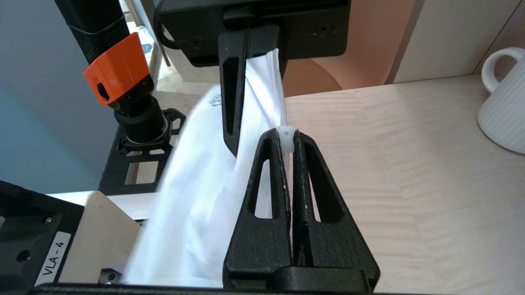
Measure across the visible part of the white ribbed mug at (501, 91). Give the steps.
True size ≈ 12.2 cm
Edges: (501, 49), (501, 146)
Apparent size = 146 − 49 = 97 px
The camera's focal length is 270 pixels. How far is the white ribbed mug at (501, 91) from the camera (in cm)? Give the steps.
Depth = focal length × true size / apparent size = 270 × 12.2 / 97 = 34.0 cm
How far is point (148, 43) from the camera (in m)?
2.025
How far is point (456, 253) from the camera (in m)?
0.248
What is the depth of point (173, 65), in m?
2.008
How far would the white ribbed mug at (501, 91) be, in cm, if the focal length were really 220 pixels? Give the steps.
Depth = focal length × true size / apparent size = 220 × 12.2 / 97 = 27.7 cm
